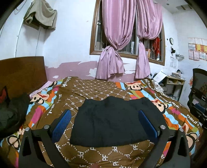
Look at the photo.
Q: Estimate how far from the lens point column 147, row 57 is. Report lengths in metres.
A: 1.340 metres
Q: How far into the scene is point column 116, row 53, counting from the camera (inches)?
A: 49.5 inches
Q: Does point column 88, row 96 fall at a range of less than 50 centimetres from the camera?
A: no
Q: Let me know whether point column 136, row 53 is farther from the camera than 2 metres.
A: no
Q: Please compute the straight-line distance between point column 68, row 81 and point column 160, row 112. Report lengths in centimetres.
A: 104.7 centimetres
